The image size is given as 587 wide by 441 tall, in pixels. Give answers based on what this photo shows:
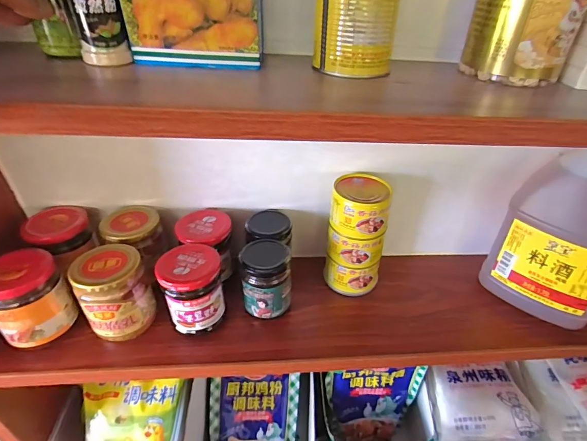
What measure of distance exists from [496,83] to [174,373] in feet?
1.490

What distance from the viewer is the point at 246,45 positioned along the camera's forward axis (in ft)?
1.008

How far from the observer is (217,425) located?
550 mm

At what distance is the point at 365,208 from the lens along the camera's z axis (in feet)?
1.306

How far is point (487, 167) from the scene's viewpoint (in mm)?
447

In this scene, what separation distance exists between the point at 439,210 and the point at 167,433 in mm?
501

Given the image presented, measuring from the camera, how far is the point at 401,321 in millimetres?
434

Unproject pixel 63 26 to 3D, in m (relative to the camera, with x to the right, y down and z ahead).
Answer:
(-0.186, -0.157, 0.312)

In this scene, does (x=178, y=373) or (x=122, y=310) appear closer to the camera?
(x=122, y=310)

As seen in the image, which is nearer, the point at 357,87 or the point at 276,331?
the point at 357,87

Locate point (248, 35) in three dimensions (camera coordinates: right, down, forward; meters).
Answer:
(-0.037, -0.153, 0.303)

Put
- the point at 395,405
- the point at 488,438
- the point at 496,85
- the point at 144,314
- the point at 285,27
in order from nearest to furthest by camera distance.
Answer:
the point at 496,85 < the point at 285,27 < the point at 144,314 < the point at 488,438 < the point at 395,405

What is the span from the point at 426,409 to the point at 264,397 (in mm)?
241

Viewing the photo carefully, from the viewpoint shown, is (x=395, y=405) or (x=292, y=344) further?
(x=395, y=405)

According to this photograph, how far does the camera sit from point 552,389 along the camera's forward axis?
1.594ft

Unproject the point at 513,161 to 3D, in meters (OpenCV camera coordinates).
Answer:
(0.281, -0.075, 0.435)

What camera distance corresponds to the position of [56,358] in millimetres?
421

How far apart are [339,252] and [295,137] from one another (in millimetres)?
228

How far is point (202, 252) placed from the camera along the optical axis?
1.344 feet

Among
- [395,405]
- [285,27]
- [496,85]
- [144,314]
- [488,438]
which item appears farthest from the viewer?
[395,405]

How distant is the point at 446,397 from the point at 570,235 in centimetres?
27.7

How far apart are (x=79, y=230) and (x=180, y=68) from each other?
0.791 ft

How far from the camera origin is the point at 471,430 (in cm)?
45.7
